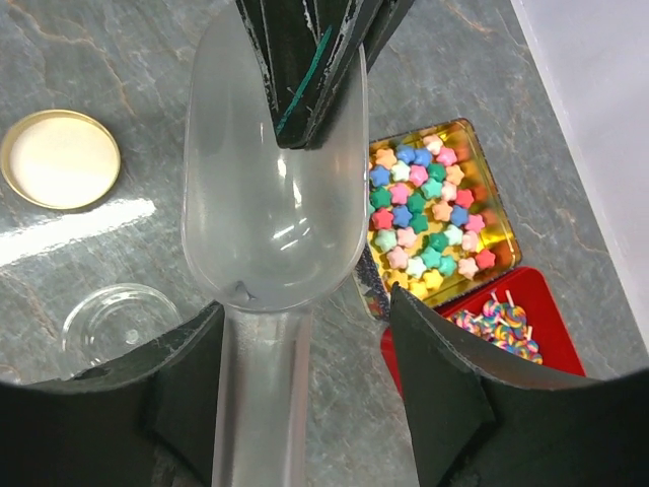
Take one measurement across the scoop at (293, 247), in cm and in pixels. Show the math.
True size ≈ 5.6 cm
Edge pixels: (184, 244), (361, 249)
Apparent size = √((361 - 184)² + (249 - 244)²) = 177 px
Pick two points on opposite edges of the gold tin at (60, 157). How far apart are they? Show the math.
True size ≈ 8.6 cm
Edge pixels: (60, 110), (60, 209)
Apparent size = 209 - 110 = 99 px
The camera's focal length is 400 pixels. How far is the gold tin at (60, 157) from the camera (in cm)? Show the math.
Distance = focal length × true size / apparent size = 400 × 8.6 / 99 = 34.7 cm
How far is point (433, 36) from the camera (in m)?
0.489
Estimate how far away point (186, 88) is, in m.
0.378
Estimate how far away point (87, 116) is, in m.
0.345
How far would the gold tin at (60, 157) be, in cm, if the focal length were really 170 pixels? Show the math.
Distance = focal length × true size / apparent size = 170 × 8.6 / 99 = 14.8 cm
